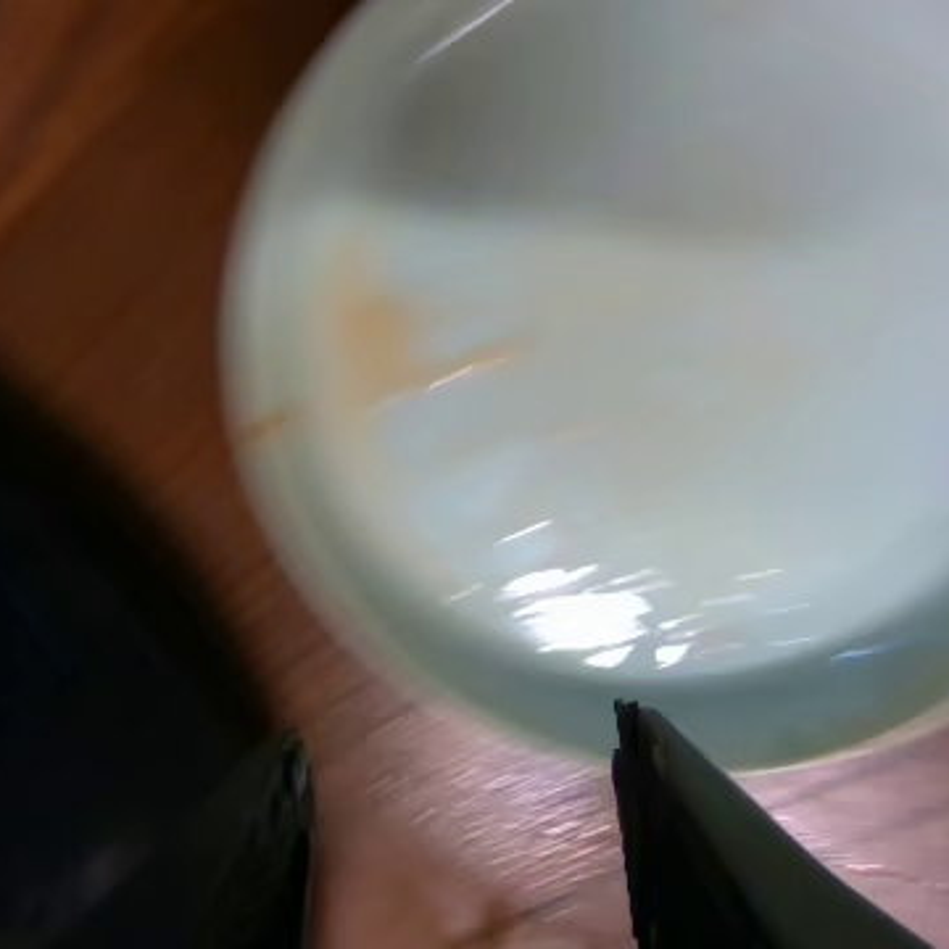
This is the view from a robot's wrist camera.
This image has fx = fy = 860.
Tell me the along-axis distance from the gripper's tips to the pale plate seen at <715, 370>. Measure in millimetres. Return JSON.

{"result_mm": 115}

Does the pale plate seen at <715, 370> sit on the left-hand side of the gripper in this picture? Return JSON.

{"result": false}

